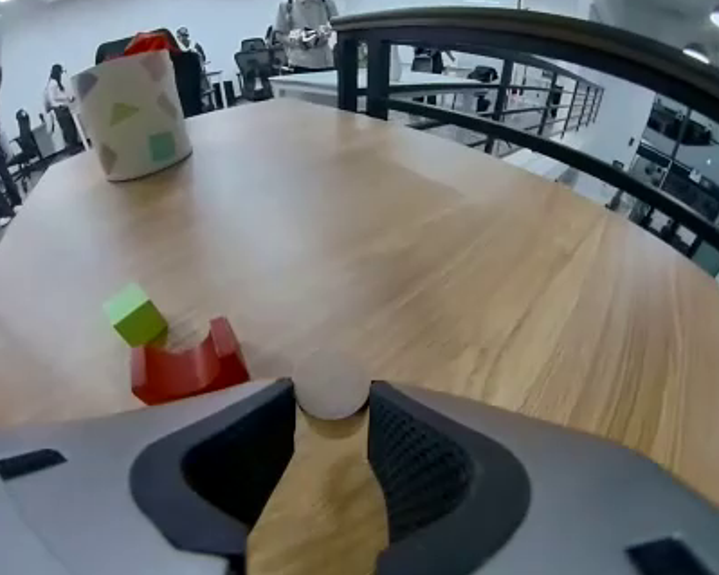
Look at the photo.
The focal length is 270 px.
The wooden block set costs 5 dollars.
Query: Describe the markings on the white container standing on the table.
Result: It is decorated with scattered geometric shapes, including a green triangle and a teal square.
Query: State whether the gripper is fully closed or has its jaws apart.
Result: The gripper is partly open, with its jaws apart around a pale round object.
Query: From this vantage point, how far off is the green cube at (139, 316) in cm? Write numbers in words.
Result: fifteen centimetres
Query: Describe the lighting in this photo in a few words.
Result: Bright indoor lighting.
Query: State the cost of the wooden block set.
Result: The wooden block set costs 5 dollars.
